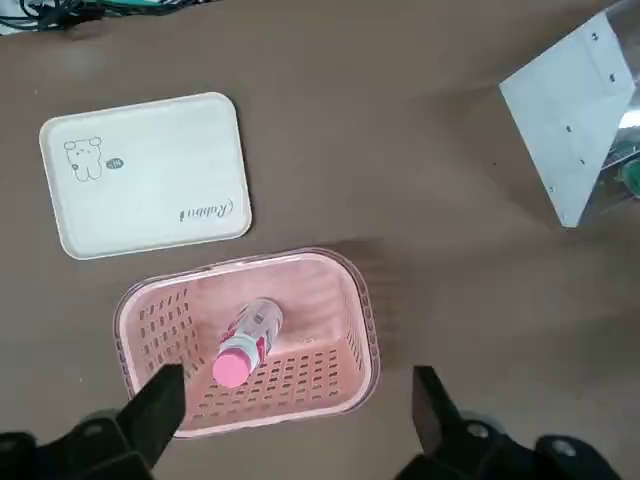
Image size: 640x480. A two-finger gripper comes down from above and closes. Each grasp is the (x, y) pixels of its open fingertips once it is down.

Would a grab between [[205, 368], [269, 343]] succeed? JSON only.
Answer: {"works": true}

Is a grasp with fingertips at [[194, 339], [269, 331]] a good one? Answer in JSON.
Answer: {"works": false, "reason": "slips"}

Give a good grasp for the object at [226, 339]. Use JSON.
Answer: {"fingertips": [[215, 337], [266, 367]]}

